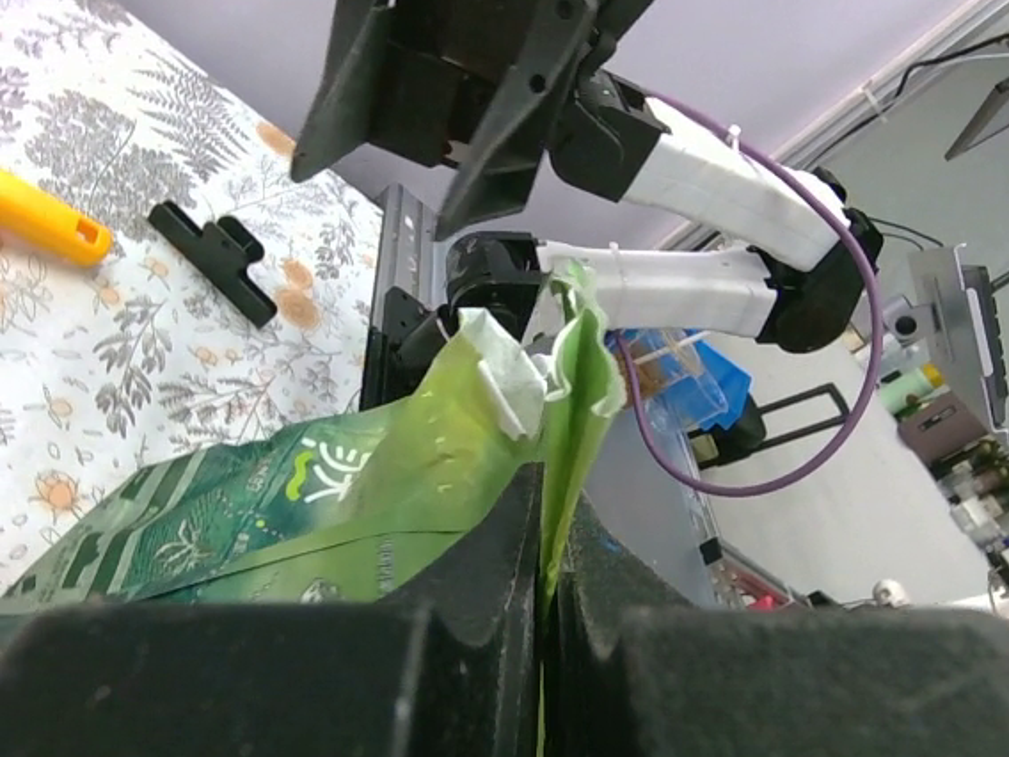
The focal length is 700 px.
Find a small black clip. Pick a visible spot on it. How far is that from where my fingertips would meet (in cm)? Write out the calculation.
Where the fingertips would meet: pixel (548, 480), depth ≈ 14.9 cm
Small black clip: pixel (222, 247), depth ≈ 45.3 cm
Ahead = object depth - fingertip depth = 45.3 - 14.9 = 30.4 cm
Right of the fingertips ≈ -21.6 cm
Down from the fingertips ≈ -11.5 cm
Straight-line distance = sqrt(ahead^2 + right^2 + down^2) = sqrt(30.4^2 + (-21.6)^2 + (-11.5)^2) = 39.0 cm
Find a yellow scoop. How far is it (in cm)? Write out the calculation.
Location: (38, 219)
Edge pixels: (35, 246), (60, 199)
Apparent span = sqrt((60 - 35)^2 + (246 - 199)^2) = 53 px
Real span ≈ 3.0 cm
Distance = focal length * real span / apparent span = 700 * 3.0 / 53 = 39.6 cm
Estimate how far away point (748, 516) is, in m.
2.579
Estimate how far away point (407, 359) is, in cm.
57.0
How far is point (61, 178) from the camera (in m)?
0.424
